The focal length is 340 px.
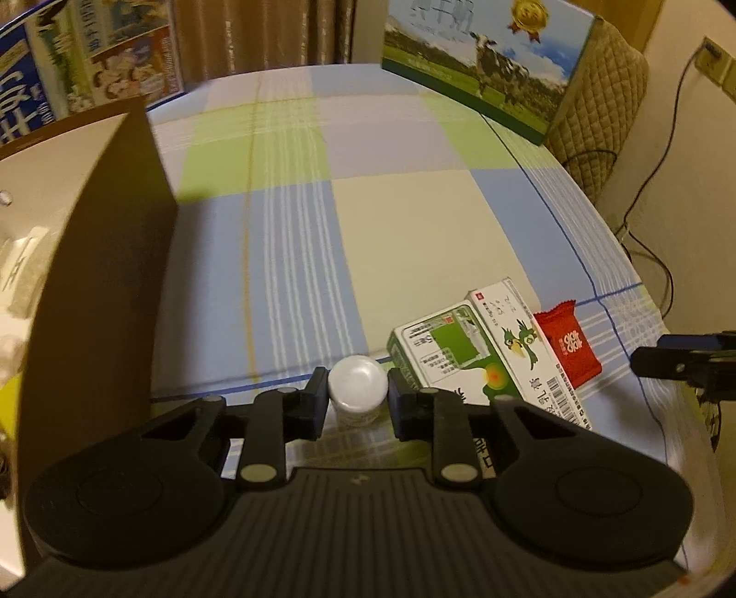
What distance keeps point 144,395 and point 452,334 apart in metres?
0.196

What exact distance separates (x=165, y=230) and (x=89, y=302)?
0.129 m

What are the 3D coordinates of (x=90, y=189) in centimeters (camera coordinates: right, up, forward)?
(-13.5, 5.1, 12.7)

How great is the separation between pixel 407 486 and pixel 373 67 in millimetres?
557

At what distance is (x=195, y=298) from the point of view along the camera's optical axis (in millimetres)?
228

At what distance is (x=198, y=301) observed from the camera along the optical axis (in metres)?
0.228

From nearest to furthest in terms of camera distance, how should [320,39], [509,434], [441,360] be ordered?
[509,434] < [441,360] < [320,39]

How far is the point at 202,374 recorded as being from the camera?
0.201m

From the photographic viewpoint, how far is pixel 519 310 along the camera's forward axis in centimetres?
21.5

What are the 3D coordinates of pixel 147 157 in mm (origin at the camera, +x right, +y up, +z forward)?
(-152, 96, 198)

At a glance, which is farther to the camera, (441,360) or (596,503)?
(441,360)

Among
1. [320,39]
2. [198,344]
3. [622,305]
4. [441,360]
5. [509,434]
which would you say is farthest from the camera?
[320,39]

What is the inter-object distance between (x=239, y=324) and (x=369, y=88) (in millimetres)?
368

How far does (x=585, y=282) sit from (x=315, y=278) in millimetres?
243

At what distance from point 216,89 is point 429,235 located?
1.226ft

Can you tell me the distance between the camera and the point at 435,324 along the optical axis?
0.200 meters

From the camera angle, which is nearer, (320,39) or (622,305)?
(622,305)

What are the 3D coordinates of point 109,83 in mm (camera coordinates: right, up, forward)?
(-318, 264, 284)

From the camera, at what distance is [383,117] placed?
37.1cm

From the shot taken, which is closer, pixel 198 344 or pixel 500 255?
pixel 198 344

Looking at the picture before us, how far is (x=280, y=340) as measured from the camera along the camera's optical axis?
22.0 cm

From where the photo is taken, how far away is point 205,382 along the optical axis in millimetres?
199

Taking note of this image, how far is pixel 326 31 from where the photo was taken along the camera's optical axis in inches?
39.09
